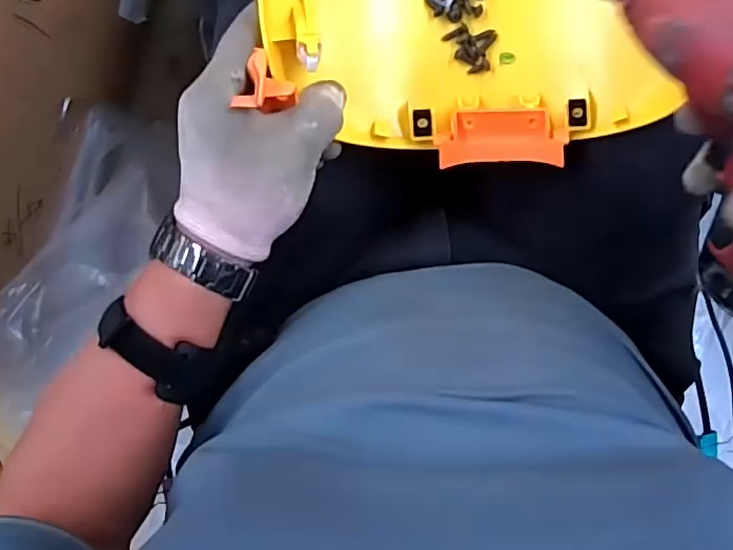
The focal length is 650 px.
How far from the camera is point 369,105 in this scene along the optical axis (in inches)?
14.63

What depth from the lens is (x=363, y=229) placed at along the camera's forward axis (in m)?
0.415

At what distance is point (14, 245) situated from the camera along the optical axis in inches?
23.78

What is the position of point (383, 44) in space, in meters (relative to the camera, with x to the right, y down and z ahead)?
(0.008, -0.137, 0.368)

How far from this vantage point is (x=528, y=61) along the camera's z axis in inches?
14.47

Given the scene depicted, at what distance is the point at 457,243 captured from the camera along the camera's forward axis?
40.6 cm

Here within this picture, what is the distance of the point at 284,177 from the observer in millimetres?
321

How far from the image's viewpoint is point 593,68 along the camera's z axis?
354mm

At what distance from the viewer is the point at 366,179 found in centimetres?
41.8

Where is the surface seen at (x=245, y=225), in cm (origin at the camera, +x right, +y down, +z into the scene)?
(-6.2, -2.4, 32.5)

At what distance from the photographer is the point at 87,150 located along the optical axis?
2.215 feet

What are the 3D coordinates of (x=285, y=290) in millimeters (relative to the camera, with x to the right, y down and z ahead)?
(-52, 10, 412)
